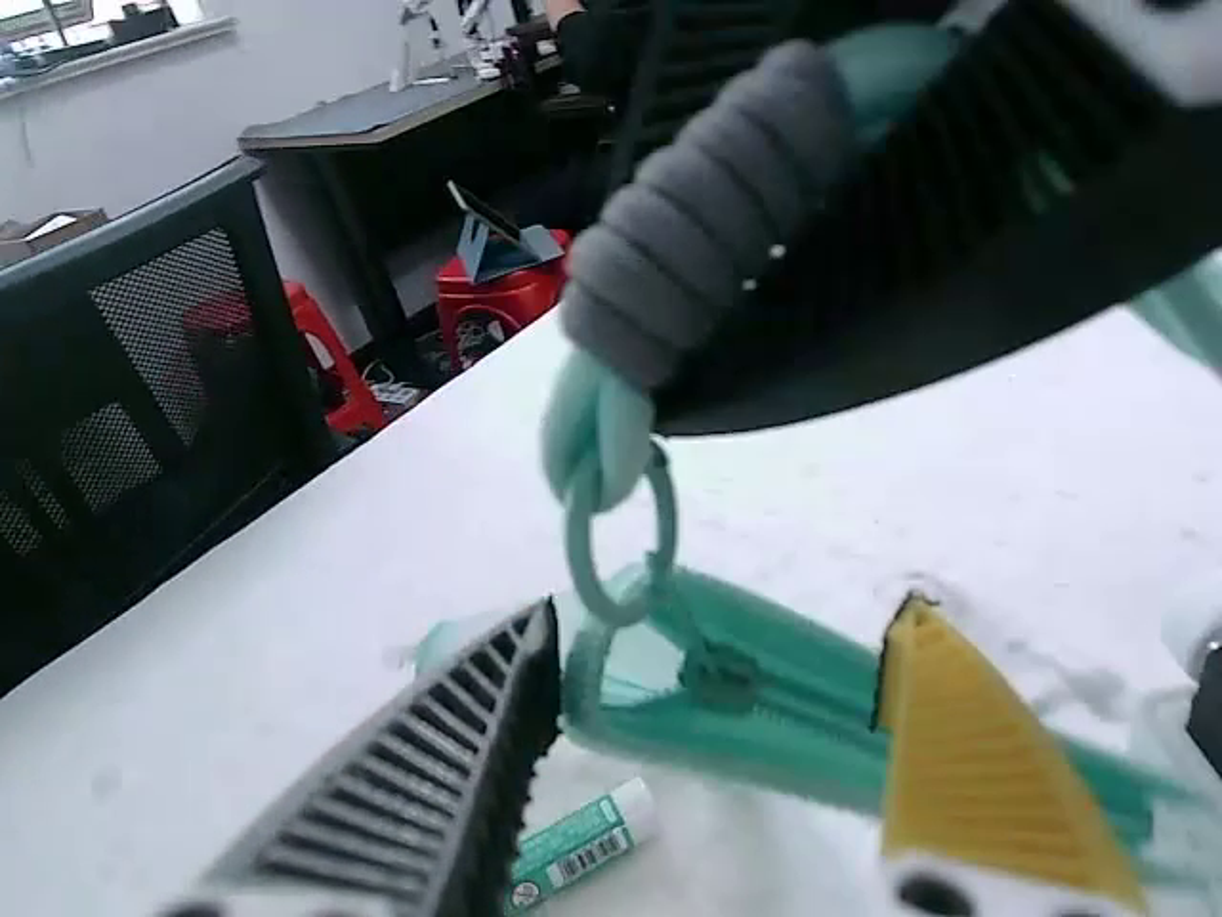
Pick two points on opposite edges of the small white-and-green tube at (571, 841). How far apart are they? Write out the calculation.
Real span ≈ 2.0 cm
Opposite edges: (558, 820), (591, 871)
Apparent span = √((591 - 558)² + (871 - 820)²) = 61 px
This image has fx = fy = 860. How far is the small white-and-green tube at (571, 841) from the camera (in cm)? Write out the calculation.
Distance from the camera = focal length · real span / apparent span = 860 · 2.0 / 61 = 28.2 cm
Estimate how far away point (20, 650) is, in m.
0.589
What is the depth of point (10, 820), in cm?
38.2
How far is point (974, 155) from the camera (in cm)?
8.3
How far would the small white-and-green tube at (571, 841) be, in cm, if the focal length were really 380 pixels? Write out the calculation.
Distance from the camera = focal length · real span / apparent span = 380 · 2.0 / 61 = 12.5 cm
